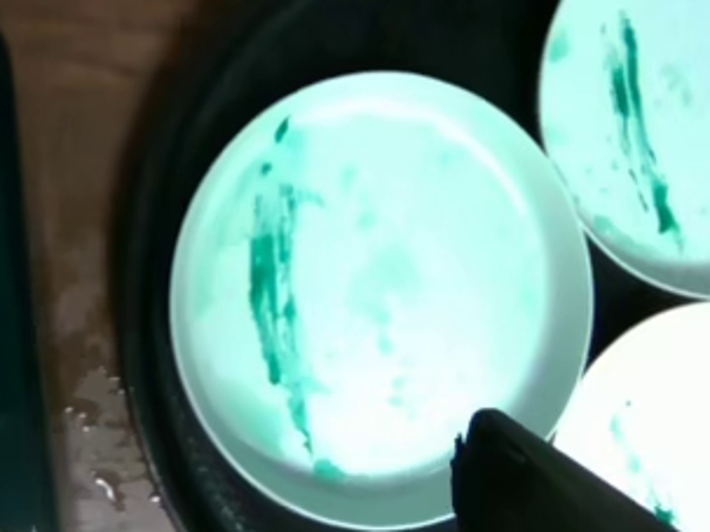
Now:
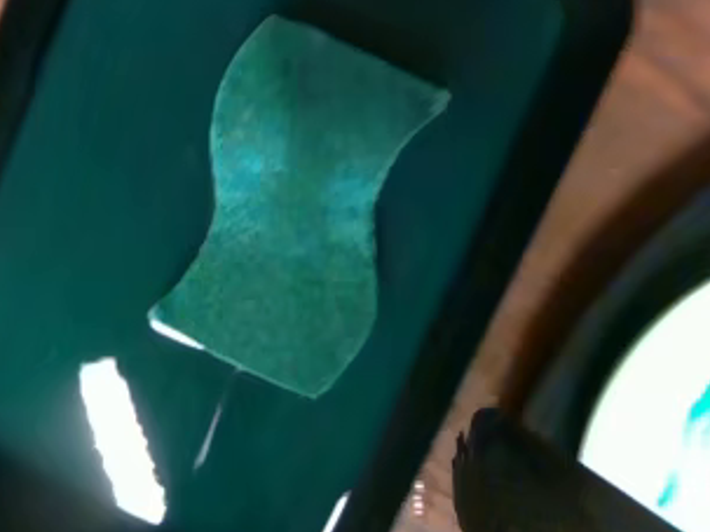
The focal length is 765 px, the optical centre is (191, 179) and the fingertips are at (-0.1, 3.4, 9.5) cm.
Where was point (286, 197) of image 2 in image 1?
out of view
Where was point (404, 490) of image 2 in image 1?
[58, 508]
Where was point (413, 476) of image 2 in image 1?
[56, 492]
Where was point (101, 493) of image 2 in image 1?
out of view
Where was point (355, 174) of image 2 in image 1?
out of view
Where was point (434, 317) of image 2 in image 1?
[25, 348]
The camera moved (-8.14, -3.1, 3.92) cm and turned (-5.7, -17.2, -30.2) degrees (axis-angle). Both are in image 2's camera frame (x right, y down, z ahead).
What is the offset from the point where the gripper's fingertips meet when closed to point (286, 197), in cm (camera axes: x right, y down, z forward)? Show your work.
Same point in image 1: out of view, so can't triangulate
Depth by eye ≈ 25.5 cm
Right of the camera = (x − centre x) × depth ÷ focal length = (286 − 191) × 25.5 ÷ 765 = 3.2 cm
Down from the camera = (y − centre y) × depth ÷ focal length = (197 − 179) × 25.5 ÷ 765 = 0.6 cm
From the fingertips = (right, down, depth) − fingertips = (3.2, 0.6, 25.5) − (-0.1, 3.4, 9.5) = (3.3, -2.8, 16.0) cm
Between the fingers? no
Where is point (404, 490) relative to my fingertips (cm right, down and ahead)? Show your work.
Same point in image 1: (58, 508)
Lens distortion: small
Without the rotation = (58, 508) rotated by (5.7, 17.2, 30.2) degrees = (161, 369)
Shift in x = 161 − 404 = -243 px
Pixels from centre = 161 − 191 = -30 px
Depth = (focal length × move right − pixels from centre × move ahead) ÷ shift = (765 × (-8.14) − (-30) × 3.92) ÷ (-243) = (-6227.1 − (-117.6)) ÷ (-243) = -6109.5 ÷ (-243) = 25.1 cm
Right of the camera = (x − centre x) × depth ÷ focal length = (404 − 191) × 25.1 ÷ 765 = 7.0 cm
Down from the camera = (y − centre y) × depth ÷ focal length = (490 − 179) × 25.1 ÷ 765 = 10.2 cm
From the fingertips = (right, down, depth) − fingertips = (7.0, 10.2, 25.1) − (-0.1, 3.4, 9.5) = (7.1, 6.8, 15.6) cm
Between the fingers? no
